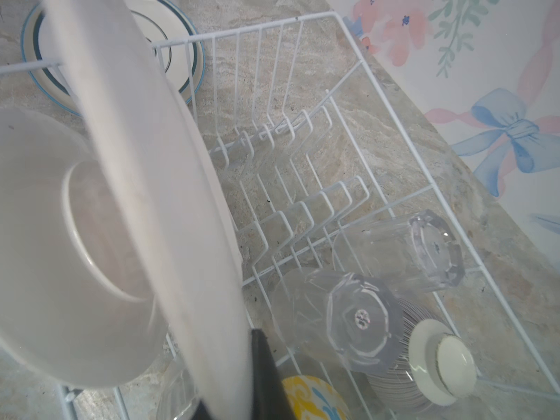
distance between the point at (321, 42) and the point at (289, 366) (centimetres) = 47.4
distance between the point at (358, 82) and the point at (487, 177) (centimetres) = 28.5
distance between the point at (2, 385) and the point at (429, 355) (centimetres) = 38.2
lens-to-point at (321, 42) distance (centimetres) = 43.3
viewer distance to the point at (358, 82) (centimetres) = 44.0
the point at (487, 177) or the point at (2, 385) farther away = point at (487, 177)
